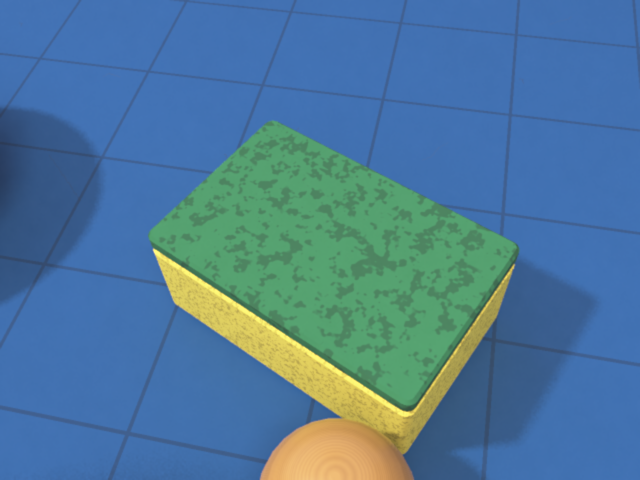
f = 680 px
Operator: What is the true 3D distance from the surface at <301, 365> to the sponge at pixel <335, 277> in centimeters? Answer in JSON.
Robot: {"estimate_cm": 2.7}
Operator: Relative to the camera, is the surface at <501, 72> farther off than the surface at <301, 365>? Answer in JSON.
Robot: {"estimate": true}
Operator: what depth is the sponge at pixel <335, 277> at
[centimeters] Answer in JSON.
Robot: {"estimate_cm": 18.7}
